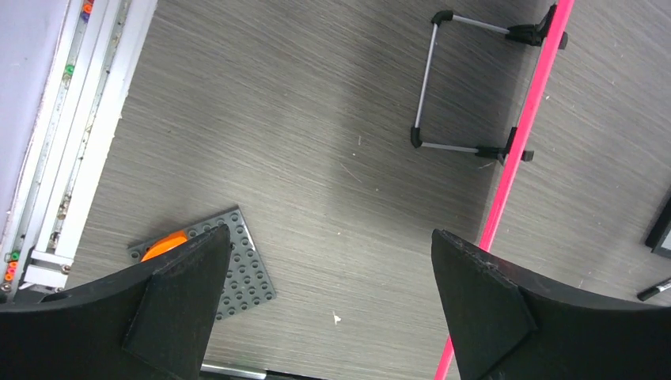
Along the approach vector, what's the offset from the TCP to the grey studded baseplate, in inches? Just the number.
3.6

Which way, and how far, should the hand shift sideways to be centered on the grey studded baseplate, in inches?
left 4.1

